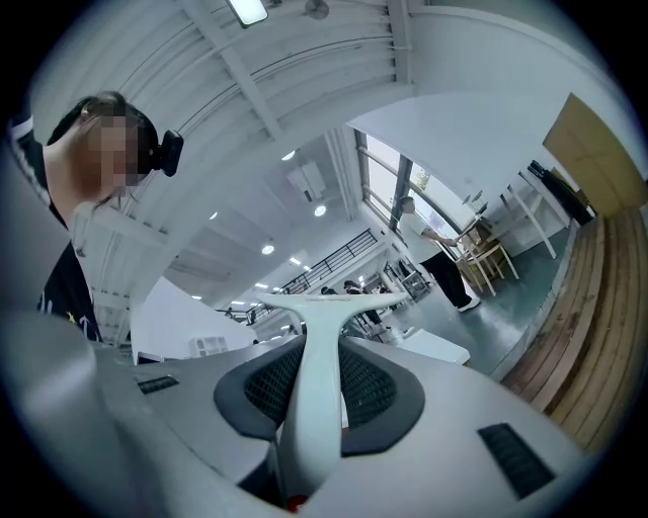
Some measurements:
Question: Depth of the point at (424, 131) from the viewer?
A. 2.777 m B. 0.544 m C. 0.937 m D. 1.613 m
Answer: D

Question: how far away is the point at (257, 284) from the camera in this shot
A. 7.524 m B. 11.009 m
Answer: A

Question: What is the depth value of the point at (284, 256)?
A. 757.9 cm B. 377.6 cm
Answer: A

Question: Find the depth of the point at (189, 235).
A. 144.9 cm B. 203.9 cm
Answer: A

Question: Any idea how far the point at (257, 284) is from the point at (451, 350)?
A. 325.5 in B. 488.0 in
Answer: A

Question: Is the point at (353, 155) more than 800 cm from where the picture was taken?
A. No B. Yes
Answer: A

